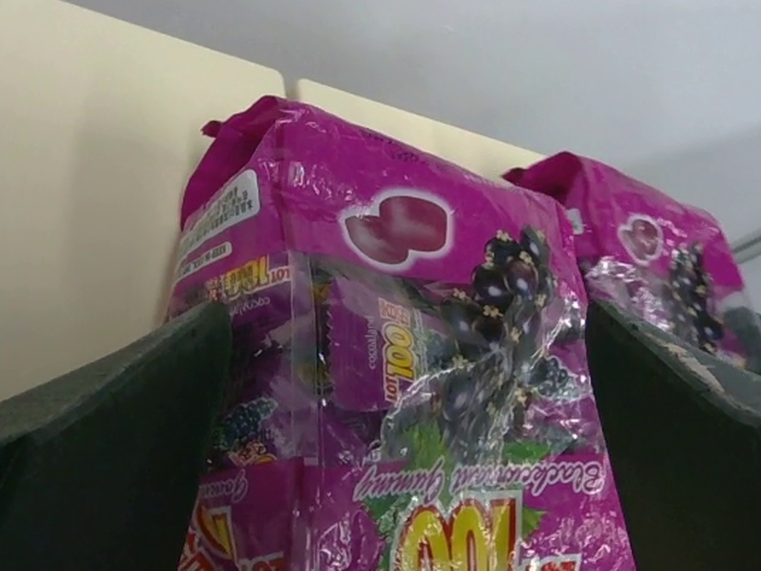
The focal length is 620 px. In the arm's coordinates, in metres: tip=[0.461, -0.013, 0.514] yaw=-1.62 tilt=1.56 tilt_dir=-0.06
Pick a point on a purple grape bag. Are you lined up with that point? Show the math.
Purple grape bag: at (409, 458)
Where the gripper would land if lowered vertically: (382, 325)
Gap right in the image ≈ 0.014 m
Gap up in the image ≈ -0.028 m
Image right, in the arm's axes = (cos(yaw), sin(yaw)) = (cos(-1.62), sin(-1.62)) = (-0.049, -0.999)
Image up, in the arm's axes = (-sin(yaw), cos(yaw)) = (0.999, -0.049)
Move = gap right · image right + gap up · image up = 0.014 · (-0.049, -0.999) + (-0.028) · (0.999, -0.049) = (-0.029, -0.013) m
New position = tip + move = (0.461, -0.013) + (-0.029, -0.013) = (0.432, -0.026) m
Length of the move = √((-0.029)² + (-0.013)²) = 0.032 m
Lined up (within 0.02 m)? 0.032 ≥ 0.02, so no
